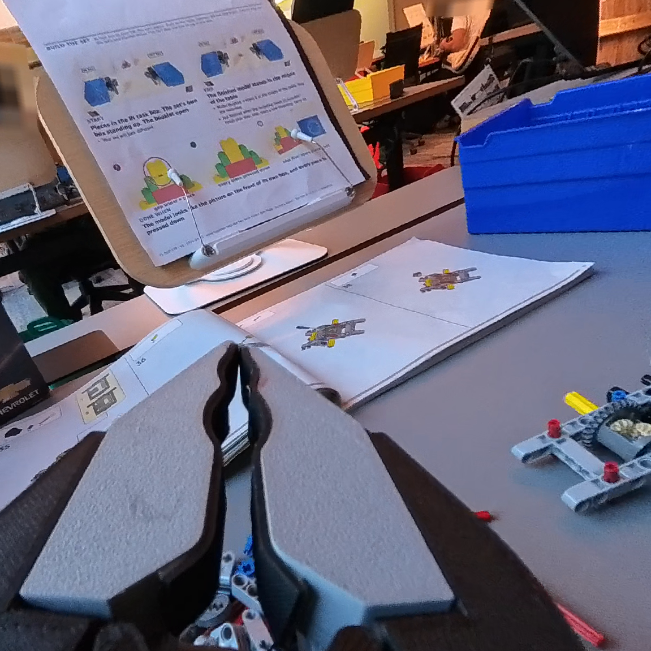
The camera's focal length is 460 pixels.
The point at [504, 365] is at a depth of thirty-three centimetres.
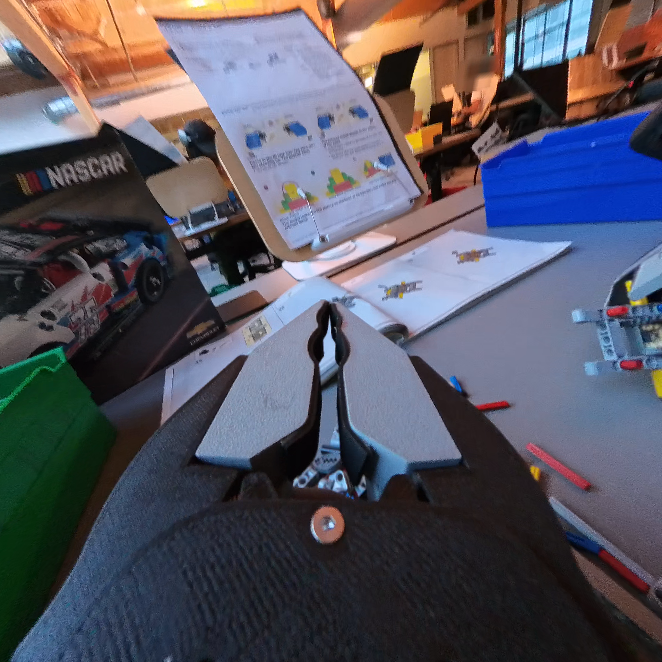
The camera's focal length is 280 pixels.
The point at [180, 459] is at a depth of six centimetres.
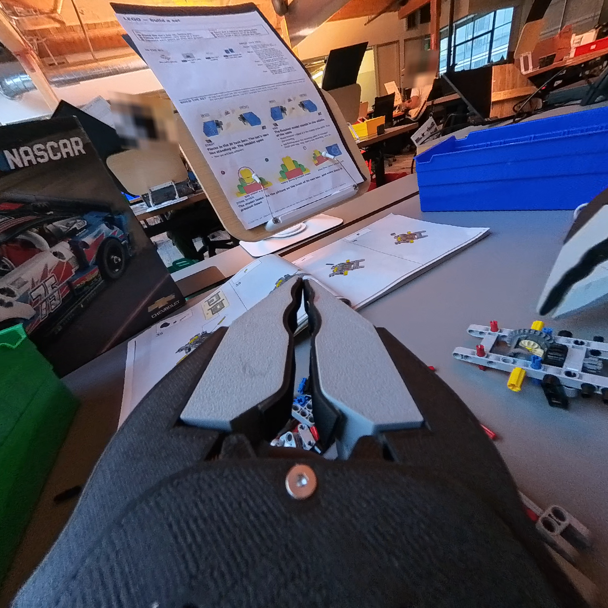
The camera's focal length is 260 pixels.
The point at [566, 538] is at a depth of twelve centimetres.
